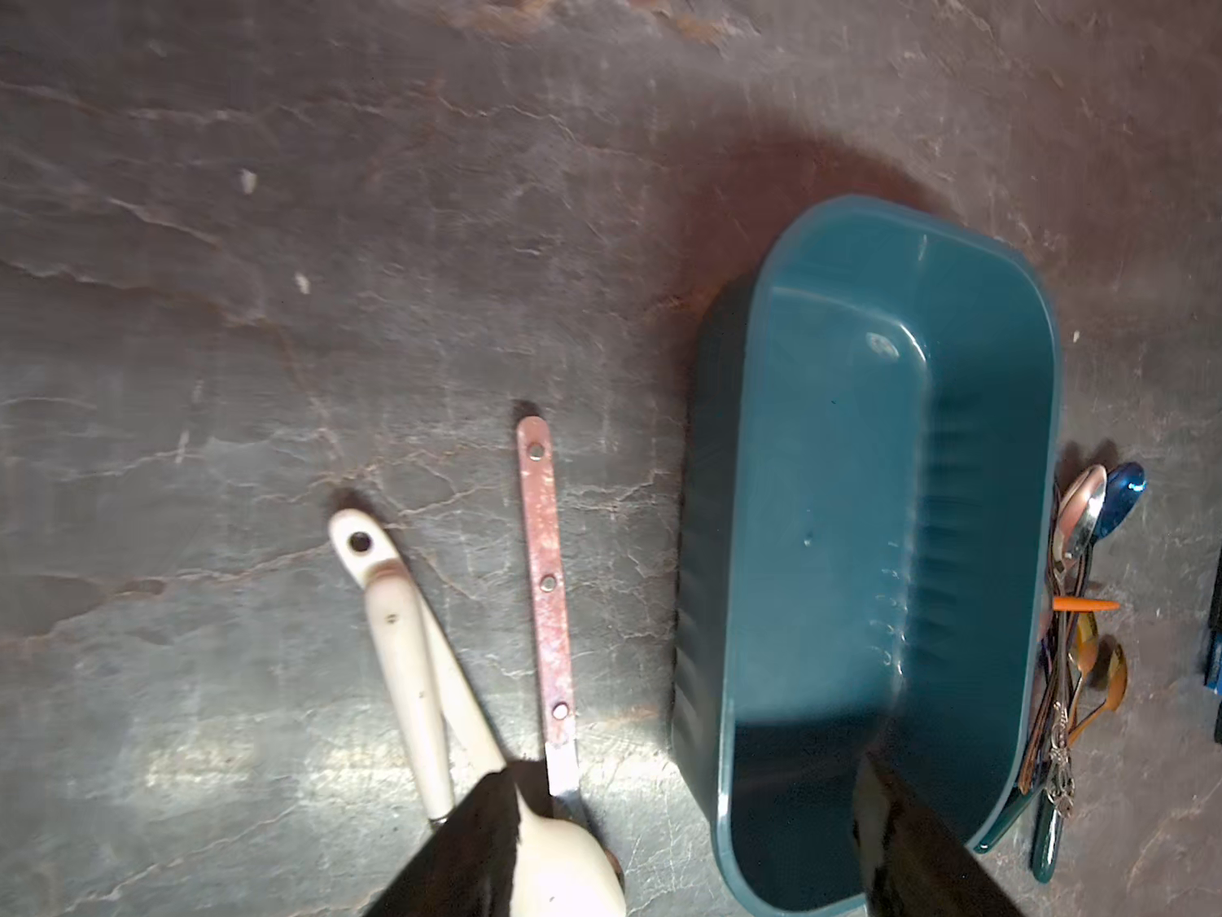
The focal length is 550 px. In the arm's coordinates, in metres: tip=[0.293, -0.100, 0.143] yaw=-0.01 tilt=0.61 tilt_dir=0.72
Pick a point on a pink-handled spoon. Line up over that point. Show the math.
Pink-handled spoon: at (543, 592)
Going straight down, the gripper lands at: (539, 608)
Error right in the image ≈ 0.002 m
Error up in the image ≈ 0.005 m
Image right, in the arm's axes = (cos(yaw), sin(yaw)) = (cos(-0.01), sin(-0.01)) = (1.000, -0.010)
Image up, in the arm's axes = (-sin(yaw), cos(yaw)) = (0.010, 1.000)
Move = error right * image right + error up * image up = 0.002 * (1.000, -0.010) + 0.005 * (0.010, 1.000) = (0.002, 0.005) m
Goal = tip + move = (0.293, -0.100) + (0.002, 0.005) = (0.295, -0.095) m
Length of the move = sqrt(0.002^2 + 0.005^2) = 0.005 m
Already lined up (within 0.02 m)? 0.005 < 0.02, so yes
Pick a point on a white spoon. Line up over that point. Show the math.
White spoon: at (567, 881)
Going straight down, the gripper lands at: (539, 608)
Error right in the image ≈ 0.005 m
Error up in the image ≈ -0.092 m
Image right, in the arm's axes = (cos(yaw), sin(yaw)) = (cos(-0.01), sin(-0.01)) = (1.000, -0.010)
Image up, in the arm's axes = (-sin(yaw), cos(yaw)) = (0.010, 1.000)
Move = error right * image right + error up * image up = 0.005 * (1.000, -0.010) + (-0.092) * (0.010, 1.000) = (0.004, -0.092) m
Goal = tip + move = (0.293, -0.100) + (0.004, -0.092) = (0.297, -0.192) m
Length of the move = sqrt(0.004^2 + (-0.092)^2) = 0.092 m
Already lined up (within 0.02 m)? 0.092 >= 0.02, so no
